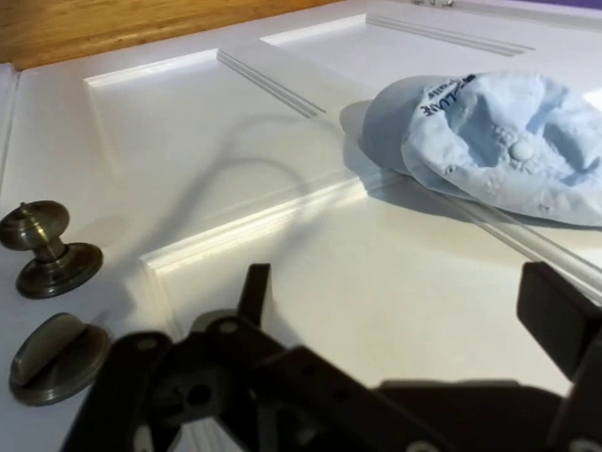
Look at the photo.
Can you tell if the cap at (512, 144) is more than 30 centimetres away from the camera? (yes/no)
yes

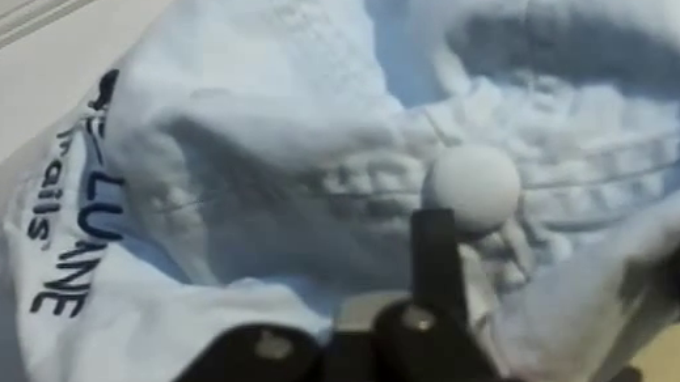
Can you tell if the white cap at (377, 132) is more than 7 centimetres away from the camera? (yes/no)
yes

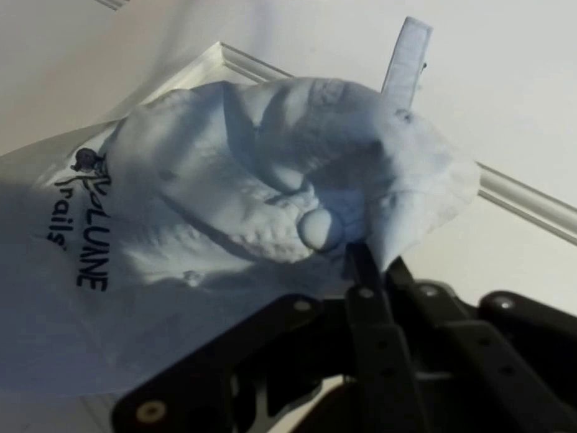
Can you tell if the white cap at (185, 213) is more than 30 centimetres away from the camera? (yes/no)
no

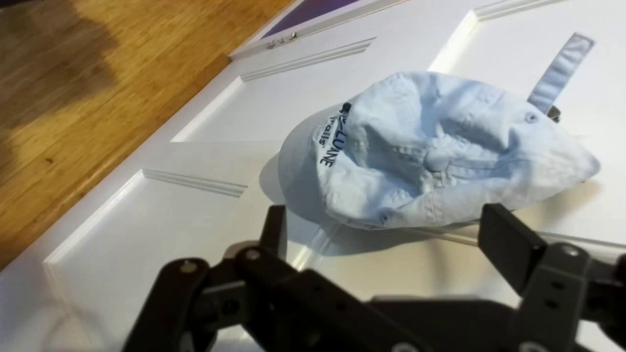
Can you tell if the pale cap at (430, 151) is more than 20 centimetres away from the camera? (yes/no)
yes

